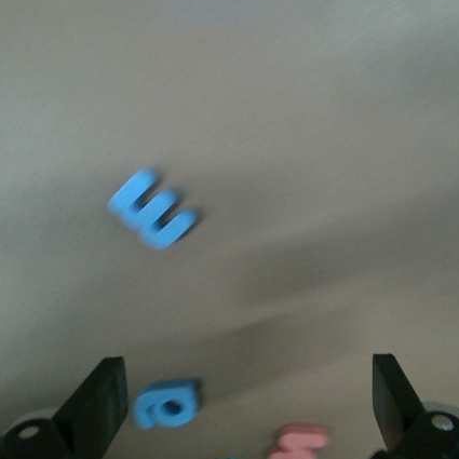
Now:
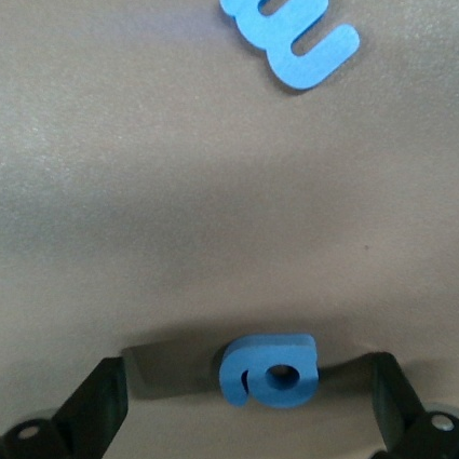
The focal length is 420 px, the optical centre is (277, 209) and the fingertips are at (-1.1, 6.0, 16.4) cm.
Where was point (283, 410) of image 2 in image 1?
[175, 428]
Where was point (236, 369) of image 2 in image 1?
[146, 404]
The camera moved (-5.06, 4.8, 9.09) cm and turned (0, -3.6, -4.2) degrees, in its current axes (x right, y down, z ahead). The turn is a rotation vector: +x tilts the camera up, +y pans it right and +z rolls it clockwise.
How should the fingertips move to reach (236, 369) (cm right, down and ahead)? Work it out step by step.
Match in image 1: (146, 404)
Lens distortion: small
Without the rotation = (146, 404) rotated by (0, 3.6, 4.2) degrees = (161, 391)
Parallax in x = 161 - 236 = -75 px
Pixels from centre = 161 - 277 = -116 px
Depth = (focal length · move right - pixels from centre · move ahead) / parallax = (420 · (-5.06) - (-116) · 9.09) / (-75) = (-2125.2 - (-1054.44)) / (-75) = -1070.76 / (-75) = 14.3 cm
Right of the camera = (x - centre x) · depth / focal length = (236 - 277) · 14.3 / 420 = -1.4 cm
Down from the camera = (y - centre y) · depth / focal length = (369 - 209) · 14.3 / 420 = 5.4 cm
Offset = (right, down, depth) - fingertips = (-1.4, 5.4, 14.3) - (-1.1, 6.0, 16.4) = (-0.3, -0.6, -2.1) cm
Between the fingers? yes
